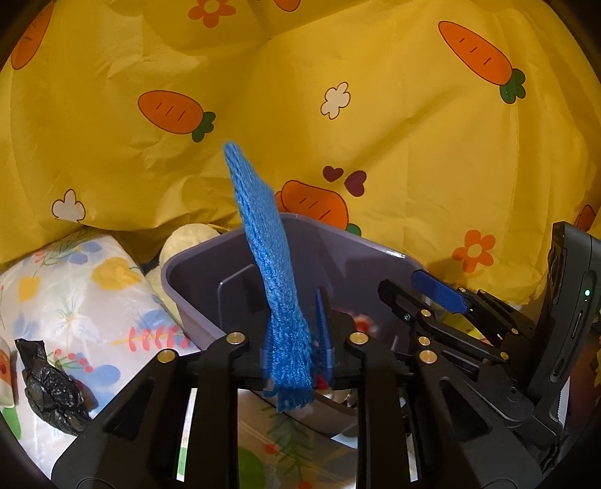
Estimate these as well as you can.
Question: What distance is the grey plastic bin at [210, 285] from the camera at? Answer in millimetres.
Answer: about 257 mm

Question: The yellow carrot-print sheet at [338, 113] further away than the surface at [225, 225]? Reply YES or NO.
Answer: NO

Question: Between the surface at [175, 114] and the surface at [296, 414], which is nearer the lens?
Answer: the surface at [296, 414]

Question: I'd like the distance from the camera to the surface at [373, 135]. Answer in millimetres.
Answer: about 328 mm

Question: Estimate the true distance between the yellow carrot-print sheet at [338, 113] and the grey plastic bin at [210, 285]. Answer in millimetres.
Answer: about 325 mm

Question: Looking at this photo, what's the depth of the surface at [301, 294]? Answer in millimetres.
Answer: about 382 mm

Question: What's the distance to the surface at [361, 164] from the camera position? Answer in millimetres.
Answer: about 368 mm

